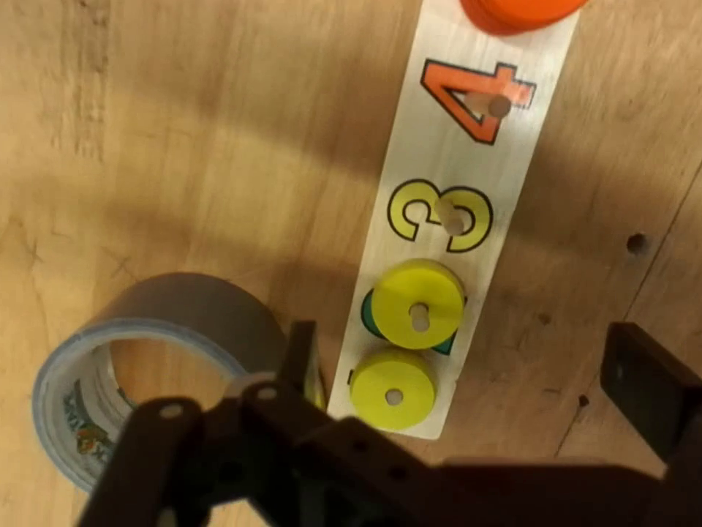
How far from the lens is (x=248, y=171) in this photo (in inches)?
8.63

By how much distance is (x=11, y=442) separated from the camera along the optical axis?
0.892 ft

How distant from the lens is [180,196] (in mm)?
224

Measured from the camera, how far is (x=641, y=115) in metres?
0.203

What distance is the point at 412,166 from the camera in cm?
21.4

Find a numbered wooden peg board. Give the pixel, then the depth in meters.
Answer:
(455, 162), 0.213 meters

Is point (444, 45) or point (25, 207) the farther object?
point (25, 207)

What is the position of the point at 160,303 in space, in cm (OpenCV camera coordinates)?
(-7.2, 1.5, 20.5)

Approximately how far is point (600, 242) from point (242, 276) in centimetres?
15.2

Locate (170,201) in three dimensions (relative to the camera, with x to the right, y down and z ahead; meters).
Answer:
(-0.075, -0.026, 0.225)

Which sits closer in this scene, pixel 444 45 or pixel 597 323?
pixel 444 45

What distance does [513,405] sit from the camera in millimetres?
249

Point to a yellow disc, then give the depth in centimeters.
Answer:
(375, 400), 23.1 centimeters

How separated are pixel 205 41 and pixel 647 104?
0.169m

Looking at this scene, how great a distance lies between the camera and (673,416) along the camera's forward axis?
125 millimetres

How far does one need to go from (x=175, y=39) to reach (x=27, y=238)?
10.9 centimetres

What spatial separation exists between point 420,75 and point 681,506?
0.550 feet

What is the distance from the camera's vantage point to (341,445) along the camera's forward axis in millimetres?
90
